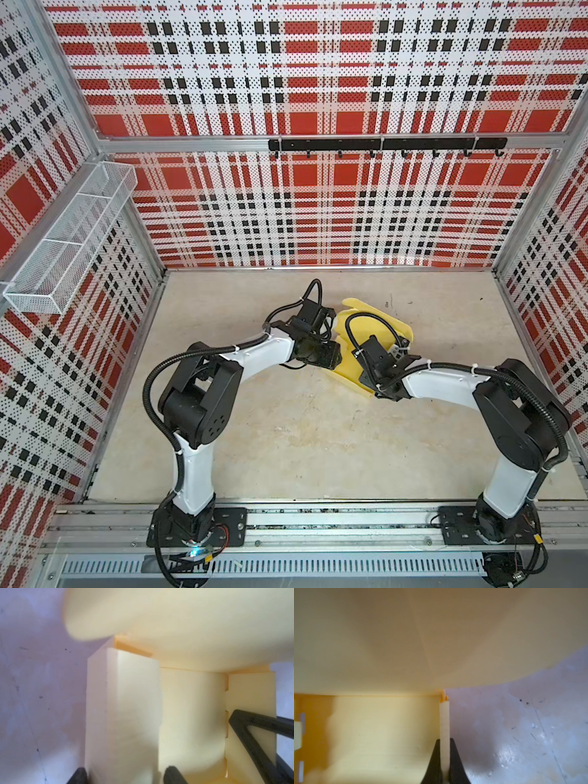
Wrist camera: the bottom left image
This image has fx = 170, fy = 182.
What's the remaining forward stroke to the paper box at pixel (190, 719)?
about 2.2 in
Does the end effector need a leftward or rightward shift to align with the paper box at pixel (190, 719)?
right
